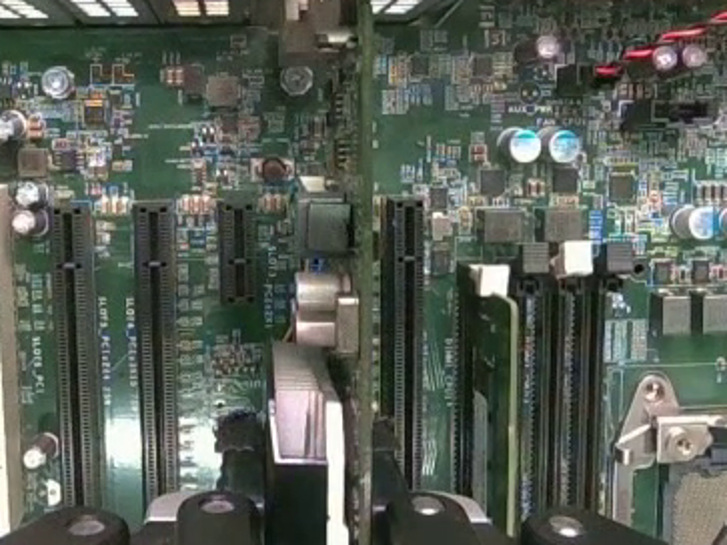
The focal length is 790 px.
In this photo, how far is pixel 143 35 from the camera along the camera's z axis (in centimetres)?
18.3

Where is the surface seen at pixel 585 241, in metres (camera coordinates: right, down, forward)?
(0.051, -0.008, 0.191)

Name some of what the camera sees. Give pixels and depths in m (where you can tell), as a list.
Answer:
- gpu [313,315]
- green motherboard [183,175]: 0.190 m

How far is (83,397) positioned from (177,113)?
0.07 meters

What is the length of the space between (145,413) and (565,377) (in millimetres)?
108

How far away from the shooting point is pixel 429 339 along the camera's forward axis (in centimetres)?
20.8

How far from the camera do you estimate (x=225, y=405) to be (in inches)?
7.91

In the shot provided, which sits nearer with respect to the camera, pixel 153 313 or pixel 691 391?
pixel 153 313

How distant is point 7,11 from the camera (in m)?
0.15

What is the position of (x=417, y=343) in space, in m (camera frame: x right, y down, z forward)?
(0.013, 0.017, 0.203)

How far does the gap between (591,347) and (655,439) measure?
0.03 m

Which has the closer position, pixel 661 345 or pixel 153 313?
pixel 153 313

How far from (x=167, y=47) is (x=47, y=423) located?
0.325 feet

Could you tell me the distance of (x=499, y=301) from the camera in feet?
0.60

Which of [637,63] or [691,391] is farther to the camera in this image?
[691,391]

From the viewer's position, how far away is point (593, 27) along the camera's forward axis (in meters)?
0.20

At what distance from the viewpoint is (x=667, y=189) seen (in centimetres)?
21.2

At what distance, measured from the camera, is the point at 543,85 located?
0.663ft
